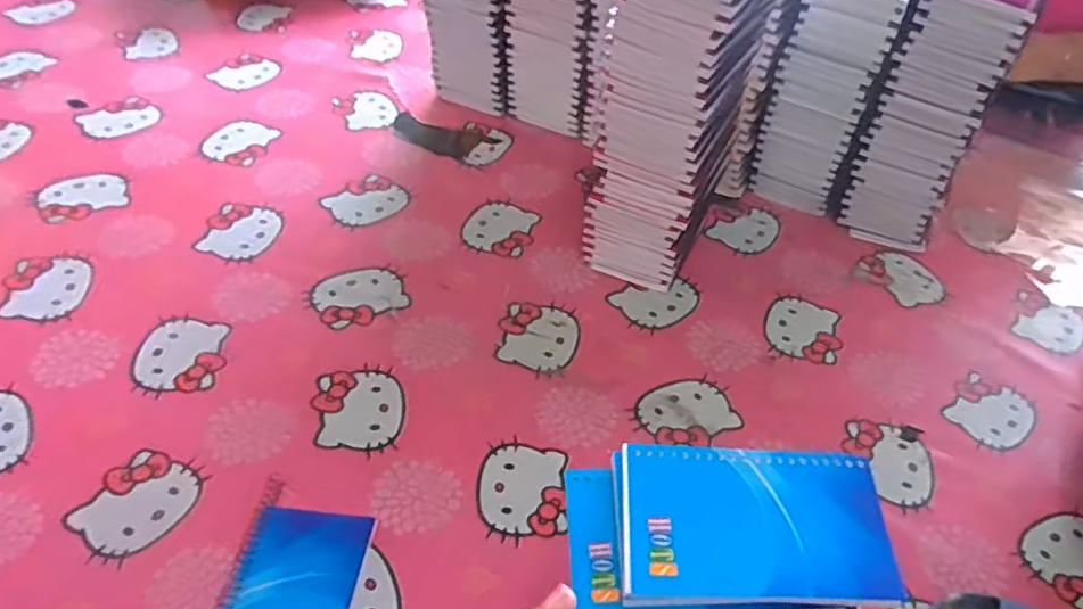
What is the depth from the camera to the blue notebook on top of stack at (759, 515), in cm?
35.2
